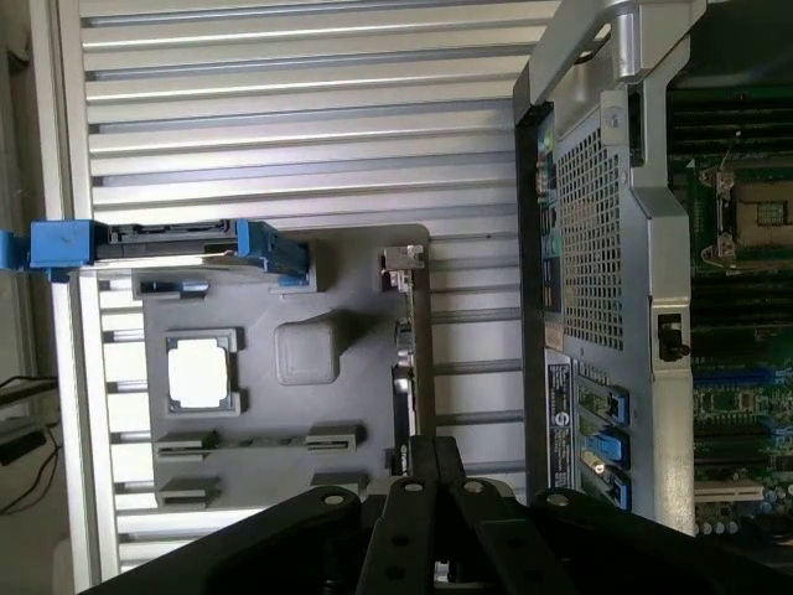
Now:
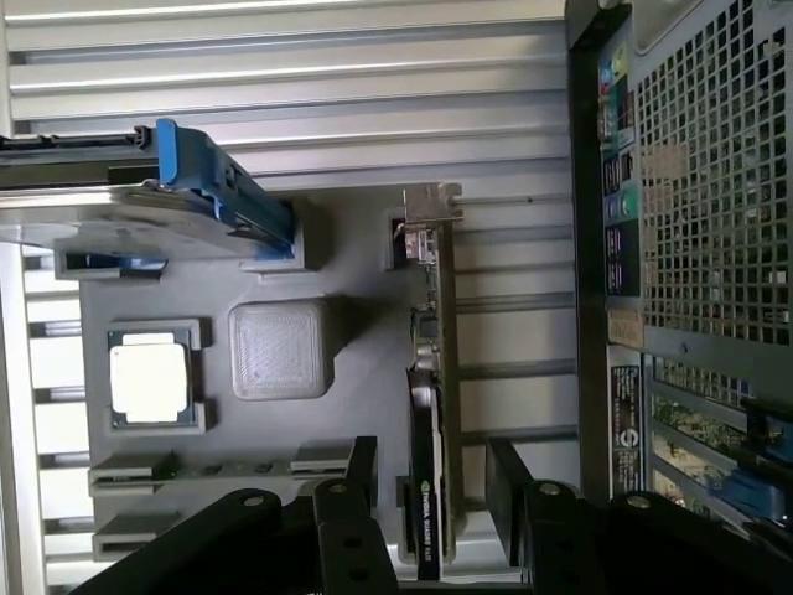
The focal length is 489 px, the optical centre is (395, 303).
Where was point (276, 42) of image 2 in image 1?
[293, 115]
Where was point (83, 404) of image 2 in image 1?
[145, 394]
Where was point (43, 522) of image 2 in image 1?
[114, 485]
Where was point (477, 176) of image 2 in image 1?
[448, 218]
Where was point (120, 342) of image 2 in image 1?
[176, 346]
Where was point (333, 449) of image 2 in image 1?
[338, 427]
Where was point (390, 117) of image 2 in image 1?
[381, 172]
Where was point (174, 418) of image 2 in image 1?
[217, 404]
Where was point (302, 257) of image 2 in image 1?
[315, 283]
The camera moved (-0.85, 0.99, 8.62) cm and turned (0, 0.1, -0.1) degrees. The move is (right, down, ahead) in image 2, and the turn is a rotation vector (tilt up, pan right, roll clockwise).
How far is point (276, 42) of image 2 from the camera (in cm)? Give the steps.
In image 1: (293, 115)
Lens distortion: small
Corrected for the turn = (293, 115) rotated by (0, -0.1, 0.1) degrees = (292, 115)
Disparity in y = 115 - 42 = 73 px
Pixels from centre = 115 - 303 = -188 px
Depth = (focal length * move down - pixels from centre * move ahead) / disparity = (489 * 0.99 - (-188) * 8.62) / 73 = (484.11 - (-1620.56)) / 73 = 2104.67 / 73 = 28.8 cm
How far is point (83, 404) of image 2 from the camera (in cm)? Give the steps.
In image 1: (145, 394)
Lens distortion: small
Corrected for the turn = (145, 394) rotated by (0, -0.1, 0.1) degrees = (144, 394)
Disparity in x = 144 - 83 = 61 px
Pixels from centre = 144 - 395 = -251 px
Depth = (focal length * move right - pixels from centre * move ahead) / disparity = (489 * (-0.85) - (-251) * 8.62) / 61 = (-415.65 - (-2163.62)) / 61 = 1747.97 / 61 = 28.7 cm
